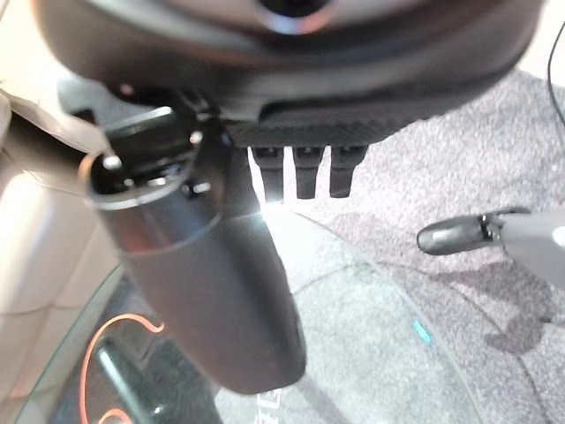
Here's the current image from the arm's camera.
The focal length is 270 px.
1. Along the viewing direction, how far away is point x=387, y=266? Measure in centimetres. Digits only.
55.8
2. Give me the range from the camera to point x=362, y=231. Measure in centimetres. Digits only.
58.6
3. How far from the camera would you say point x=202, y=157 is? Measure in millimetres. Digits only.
56
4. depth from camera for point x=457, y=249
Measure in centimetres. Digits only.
50.8
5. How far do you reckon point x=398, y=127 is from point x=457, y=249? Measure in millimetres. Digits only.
547
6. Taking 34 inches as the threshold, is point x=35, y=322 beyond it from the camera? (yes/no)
No
